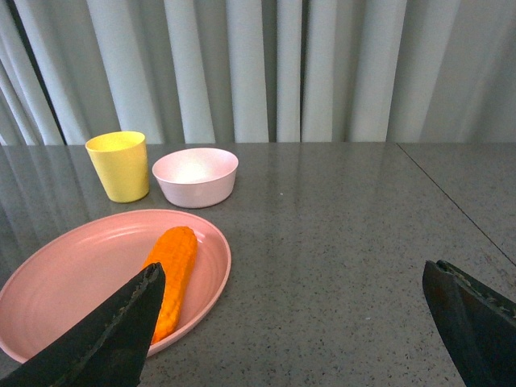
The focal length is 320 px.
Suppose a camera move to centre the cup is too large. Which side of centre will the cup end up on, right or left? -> right
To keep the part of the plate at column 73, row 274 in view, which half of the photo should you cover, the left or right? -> right
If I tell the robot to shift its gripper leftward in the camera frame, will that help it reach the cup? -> yes
